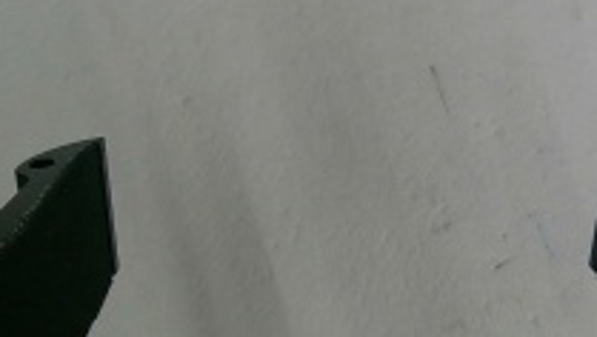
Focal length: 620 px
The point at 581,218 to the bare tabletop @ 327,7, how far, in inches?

~3.8 inches.

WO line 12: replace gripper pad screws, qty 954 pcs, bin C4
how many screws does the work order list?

954 pcs

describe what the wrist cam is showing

A plain pale grey surface with a few scuffs and faint shadows, with a dark gripper finger at the left and a sliver of another at the right edge.

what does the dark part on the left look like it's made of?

Black plastic or painted metal

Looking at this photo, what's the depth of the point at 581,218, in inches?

~7.2 inches.

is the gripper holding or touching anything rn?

Nothing that I can see

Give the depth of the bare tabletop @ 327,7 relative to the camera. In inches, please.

~6.9 inches.

